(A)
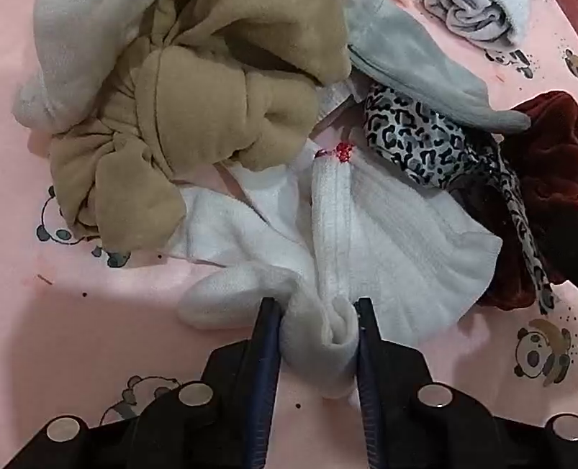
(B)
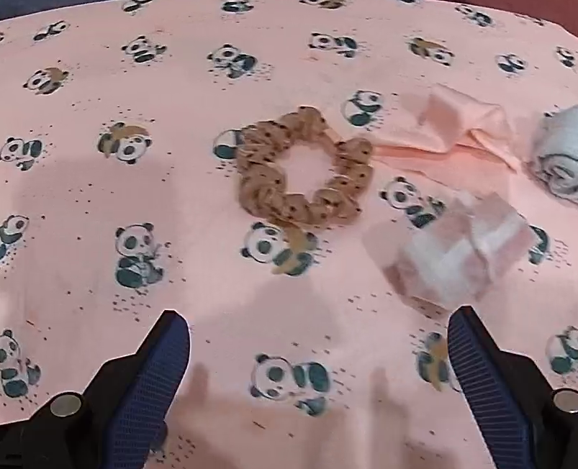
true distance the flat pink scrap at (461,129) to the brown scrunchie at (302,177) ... 0.094 m
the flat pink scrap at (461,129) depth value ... 0.231 m
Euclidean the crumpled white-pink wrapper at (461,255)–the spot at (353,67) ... 0.158 m
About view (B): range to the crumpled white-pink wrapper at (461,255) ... 0.190 m
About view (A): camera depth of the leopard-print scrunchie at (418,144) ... 0.134 m
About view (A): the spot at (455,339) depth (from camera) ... 0.150 m
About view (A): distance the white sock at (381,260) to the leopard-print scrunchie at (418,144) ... 0.038 m
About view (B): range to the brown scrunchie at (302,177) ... 0.237 m
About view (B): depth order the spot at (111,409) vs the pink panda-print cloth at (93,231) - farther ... the pink panda-print cloth at (93,231)
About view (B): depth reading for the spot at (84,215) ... 0.221 m
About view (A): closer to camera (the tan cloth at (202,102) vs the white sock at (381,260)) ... the tan cloth
